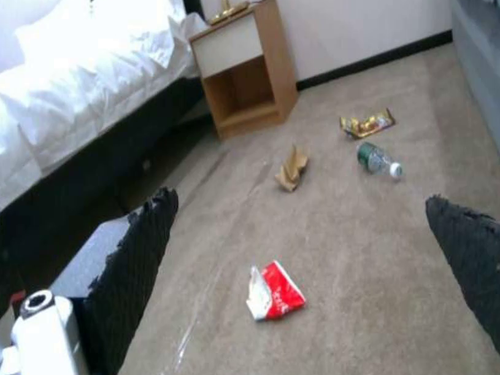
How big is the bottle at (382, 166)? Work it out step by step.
Real size: about 15.0 cm
Edges: (359, 147), (398, 178)
Size in pixels = sqrt((398 - 359)^2 + (178 - 147)^2) = 50 px
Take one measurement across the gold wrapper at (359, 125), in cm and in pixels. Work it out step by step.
Real size: about 20.0 cm
Edges: (341, 129), (394, 119)
Size in pixels = sqrt((394 - 341)^2 + (129 - 119)^2) = 54 px
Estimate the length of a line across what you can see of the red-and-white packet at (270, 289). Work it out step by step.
Real size: about 11.4 cm
Edges: (247, 301), (291, 279)
Size in pixels = sqrt((291 - 247)^2 + (301 - 279)^2) = 49 px
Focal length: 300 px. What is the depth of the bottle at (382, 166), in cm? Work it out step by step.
Depth = focal length * real size / size in pixels = 300 * 15.0 / 50 = 90.0 cm
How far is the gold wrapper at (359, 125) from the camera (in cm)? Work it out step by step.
Depth = focal length * real size / size in pixels = 300 * 20.0 / 54 = 111.1 cm
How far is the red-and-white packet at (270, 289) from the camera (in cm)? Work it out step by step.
Depth = focal length * real size / size in pixels = 300 * 11.4 / 49 = 69.8 cm
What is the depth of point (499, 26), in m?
0.581
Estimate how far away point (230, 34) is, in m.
1.433
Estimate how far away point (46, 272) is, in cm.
104.2
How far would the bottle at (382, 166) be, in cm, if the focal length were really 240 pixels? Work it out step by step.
Depth = focal length * real size / size in pixels = 240 * 15.0 / 50 = 72.0 cm
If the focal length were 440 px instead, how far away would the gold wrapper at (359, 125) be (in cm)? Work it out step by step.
Depth = focal length * real size / size in pixels = 440 * 20.0 / 54 = 163.0 cm
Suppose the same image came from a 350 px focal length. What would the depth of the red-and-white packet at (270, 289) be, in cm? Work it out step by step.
Depth = focal length * real size / size in pixels = 350 * 11.4 / 49 = 81.4 cm
